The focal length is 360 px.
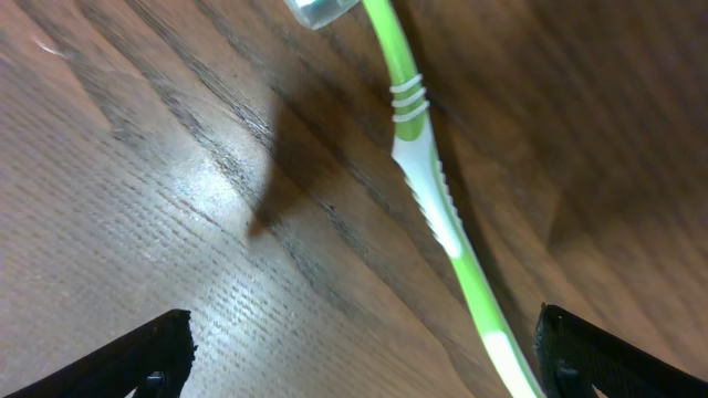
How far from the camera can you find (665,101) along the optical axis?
3.87 inches

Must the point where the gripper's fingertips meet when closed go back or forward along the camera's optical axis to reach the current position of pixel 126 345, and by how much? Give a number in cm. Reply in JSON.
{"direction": "back", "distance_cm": 2.1}

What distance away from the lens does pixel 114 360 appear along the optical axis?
0.225 feet

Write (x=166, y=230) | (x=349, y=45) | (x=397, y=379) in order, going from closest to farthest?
(x=349, y=45), (x=166, y=230), (x=397, y=379)

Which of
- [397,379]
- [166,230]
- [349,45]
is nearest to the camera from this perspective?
[349,45]

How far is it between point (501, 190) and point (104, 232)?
0.420 ft

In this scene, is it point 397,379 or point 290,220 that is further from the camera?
point 397,379

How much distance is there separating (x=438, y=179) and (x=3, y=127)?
12.9cm

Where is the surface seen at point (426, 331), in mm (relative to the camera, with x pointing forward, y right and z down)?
(128, 25, 47)

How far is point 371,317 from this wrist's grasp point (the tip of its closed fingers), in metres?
0.033

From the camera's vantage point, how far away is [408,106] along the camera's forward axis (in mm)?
95

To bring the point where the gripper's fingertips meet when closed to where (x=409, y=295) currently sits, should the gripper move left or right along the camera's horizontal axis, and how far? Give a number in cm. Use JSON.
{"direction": "right", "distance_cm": 1.9}

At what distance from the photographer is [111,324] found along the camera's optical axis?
0.428 ft

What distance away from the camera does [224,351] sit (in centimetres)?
13.3

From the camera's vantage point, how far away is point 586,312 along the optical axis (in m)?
0.124

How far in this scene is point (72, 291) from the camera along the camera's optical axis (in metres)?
0.126

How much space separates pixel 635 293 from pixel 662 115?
60 mm

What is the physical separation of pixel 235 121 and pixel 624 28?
107mm

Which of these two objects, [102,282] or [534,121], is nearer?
[534,121]

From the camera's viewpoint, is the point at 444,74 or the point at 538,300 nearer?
the point at 444,74

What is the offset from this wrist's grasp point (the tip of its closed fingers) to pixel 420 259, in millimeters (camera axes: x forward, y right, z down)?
(23, 22, -14)

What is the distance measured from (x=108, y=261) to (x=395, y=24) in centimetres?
11.8

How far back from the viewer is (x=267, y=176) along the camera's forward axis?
10.9cm

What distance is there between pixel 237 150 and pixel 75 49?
0.166 ft

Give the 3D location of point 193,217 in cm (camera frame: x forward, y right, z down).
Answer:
(11.4, -5.2, 0.6)

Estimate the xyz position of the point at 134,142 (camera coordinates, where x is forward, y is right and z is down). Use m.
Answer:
(0.106, -0.066, -0.017)

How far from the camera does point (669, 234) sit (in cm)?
11.3
